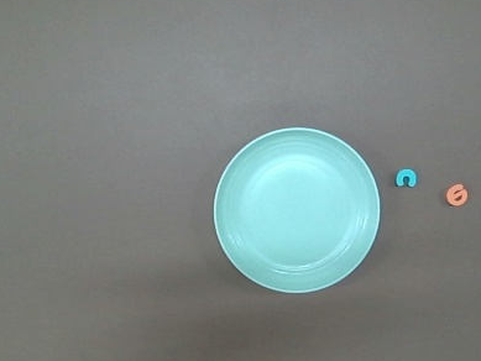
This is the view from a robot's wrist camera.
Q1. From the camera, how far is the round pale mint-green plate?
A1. Around 58.8 centimetres.

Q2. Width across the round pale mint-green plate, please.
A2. Roughly 19.6 centimetres.

